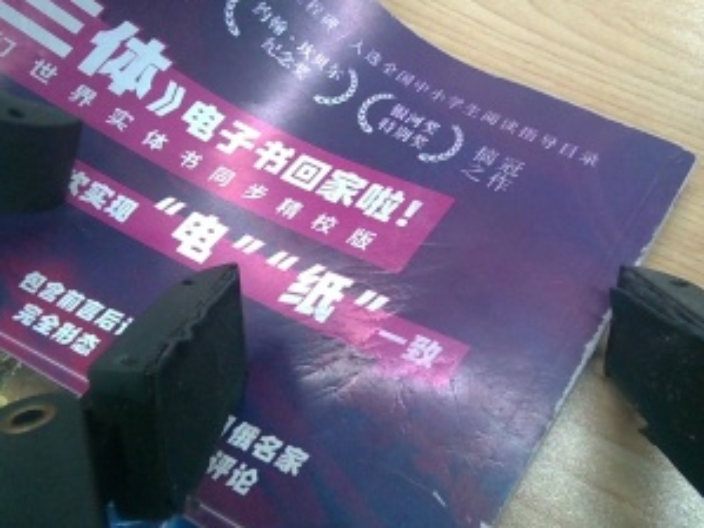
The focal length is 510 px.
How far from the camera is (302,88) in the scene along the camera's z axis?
5.51 inches

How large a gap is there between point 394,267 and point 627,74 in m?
0.093

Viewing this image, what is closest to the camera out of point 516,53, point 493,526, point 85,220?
point 493,526

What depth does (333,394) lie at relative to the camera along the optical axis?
0.322 ft

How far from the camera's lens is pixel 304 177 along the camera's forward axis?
4.96 inches

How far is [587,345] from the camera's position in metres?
0.096

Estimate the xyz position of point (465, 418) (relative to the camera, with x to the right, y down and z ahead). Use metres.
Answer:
(0.021, 0.028, 0.093)

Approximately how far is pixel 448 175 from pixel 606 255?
1.56 inches

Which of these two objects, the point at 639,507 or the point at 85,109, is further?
the point at 85,109

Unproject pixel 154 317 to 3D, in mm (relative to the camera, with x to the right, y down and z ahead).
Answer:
(-26, 7, 70)

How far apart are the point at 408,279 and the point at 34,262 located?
88 mm

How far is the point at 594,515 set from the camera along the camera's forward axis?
8.8 centimetres

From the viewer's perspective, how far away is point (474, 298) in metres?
0.104

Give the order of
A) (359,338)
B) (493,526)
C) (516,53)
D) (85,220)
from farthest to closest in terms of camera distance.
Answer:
1. (516,53)
2. (85,220)
3. (359,338)
4. (493,526)

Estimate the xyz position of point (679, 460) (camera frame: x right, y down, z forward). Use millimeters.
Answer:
(47, 28, 70)

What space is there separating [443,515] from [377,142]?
8.5 cm

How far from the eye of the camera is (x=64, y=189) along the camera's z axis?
11.9 cm

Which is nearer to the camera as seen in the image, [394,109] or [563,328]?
[563,328]

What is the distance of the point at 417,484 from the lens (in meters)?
0.088

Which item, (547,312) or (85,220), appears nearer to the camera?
(547,312)

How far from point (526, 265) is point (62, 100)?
12.5cm

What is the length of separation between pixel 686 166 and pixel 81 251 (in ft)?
0.467

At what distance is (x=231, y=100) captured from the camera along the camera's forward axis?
139 mm
